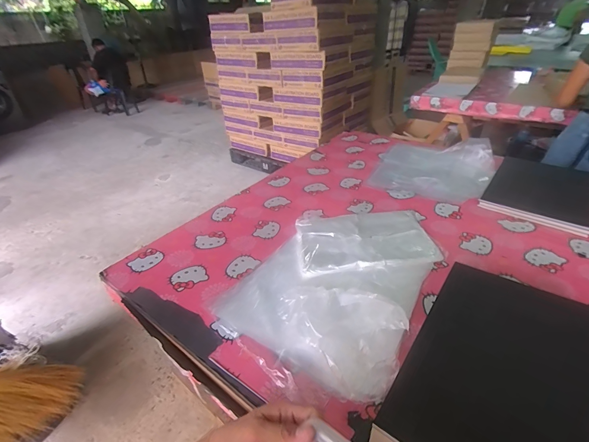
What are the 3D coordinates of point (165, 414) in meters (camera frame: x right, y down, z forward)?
(-0.563, 0.844, 1.349)

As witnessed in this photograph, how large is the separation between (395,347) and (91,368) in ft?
5.235

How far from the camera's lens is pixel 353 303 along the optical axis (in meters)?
0.583

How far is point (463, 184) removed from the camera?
40.86 inches

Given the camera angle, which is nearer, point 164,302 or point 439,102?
point 164,302

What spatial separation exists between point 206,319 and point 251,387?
0.172 metres

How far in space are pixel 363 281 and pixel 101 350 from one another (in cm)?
159.4

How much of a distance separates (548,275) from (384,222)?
0.374 m

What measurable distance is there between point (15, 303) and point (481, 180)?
2.760 m

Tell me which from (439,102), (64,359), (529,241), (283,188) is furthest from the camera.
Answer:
(439,102)

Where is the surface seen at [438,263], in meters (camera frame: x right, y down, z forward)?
(0.334, 0.100, 0.720)

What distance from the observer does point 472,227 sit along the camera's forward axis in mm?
843

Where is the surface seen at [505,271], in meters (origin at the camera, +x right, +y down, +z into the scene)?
(0.477, 0.114, 0.701)

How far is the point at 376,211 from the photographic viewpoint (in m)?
0.929

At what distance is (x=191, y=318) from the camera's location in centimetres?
62.3

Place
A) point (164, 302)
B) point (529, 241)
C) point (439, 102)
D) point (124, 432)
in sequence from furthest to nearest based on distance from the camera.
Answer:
1. point (439, 102)
2. point (124, 432)
3. point (529, 241)
4. point (164, 302)

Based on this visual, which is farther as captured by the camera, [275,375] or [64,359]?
[64,359]

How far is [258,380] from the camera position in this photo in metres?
0.512

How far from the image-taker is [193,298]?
2.209 ft

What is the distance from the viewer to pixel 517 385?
41.2cm

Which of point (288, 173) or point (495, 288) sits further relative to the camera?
point (288, 173)

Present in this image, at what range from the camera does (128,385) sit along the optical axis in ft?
4.744

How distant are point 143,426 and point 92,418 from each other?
0.236 metres
